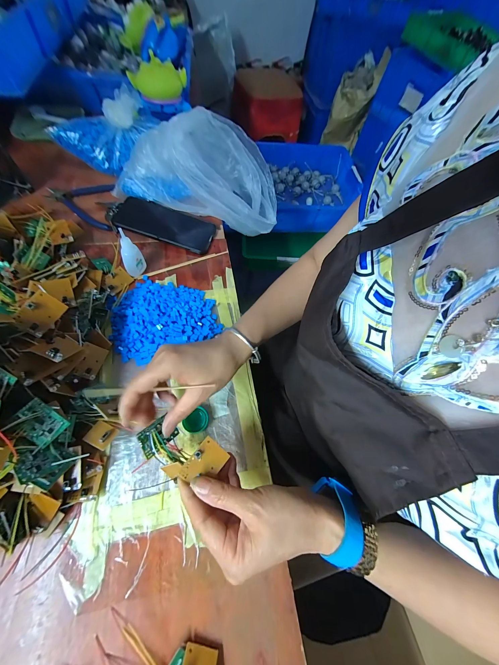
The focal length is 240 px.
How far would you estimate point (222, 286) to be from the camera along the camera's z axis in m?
0.416

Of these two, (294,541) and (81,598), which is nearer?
(294,541)

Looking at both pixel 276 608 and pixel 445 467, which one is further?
pixel 276 608

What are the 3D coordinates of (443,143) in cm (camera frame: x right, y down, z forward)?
(14.7, -14.4, 18.0)

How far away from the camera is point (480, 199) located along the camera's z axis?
15.4cm

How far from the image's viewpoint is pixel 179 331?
1.149ft

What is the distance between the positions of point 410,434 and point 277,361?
0.923ft

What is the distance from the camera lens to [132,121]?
1.638ft

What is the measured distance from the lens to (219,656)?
22.6 cm

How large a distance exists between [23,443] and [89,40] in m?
1.229

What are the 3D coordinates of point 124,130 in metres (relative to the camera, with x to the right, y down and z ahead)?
(-0.267, -0.432, 0.505)

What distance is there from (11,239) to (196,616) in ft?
1.818

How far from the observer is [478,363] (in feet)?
0.506

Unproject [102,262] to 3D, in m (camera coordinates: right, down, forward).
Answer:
(-0.254, -0.120, 0.408)

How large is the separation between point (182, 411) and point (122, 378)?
144 millimetres

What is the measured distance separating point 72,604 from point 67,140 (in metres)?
0.741

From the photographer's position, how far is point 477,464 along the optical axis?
14.2cm

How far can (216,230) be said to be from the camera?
0.477 m

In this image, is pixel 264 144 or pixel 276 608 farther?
pixel 264 144

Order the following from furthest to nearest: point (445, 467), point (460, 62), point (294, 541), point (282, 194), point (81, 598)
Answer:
point (460, 62), point (282, 194), point (81, 598), point (294, 541), point (445, 467)

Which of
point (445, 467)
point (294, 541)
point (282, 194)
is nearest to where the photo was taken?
point (445, 467)

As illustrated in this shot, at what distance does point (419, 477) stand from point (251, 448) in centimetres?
18.7

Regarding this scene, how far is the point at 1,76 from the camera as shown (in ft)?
1.538
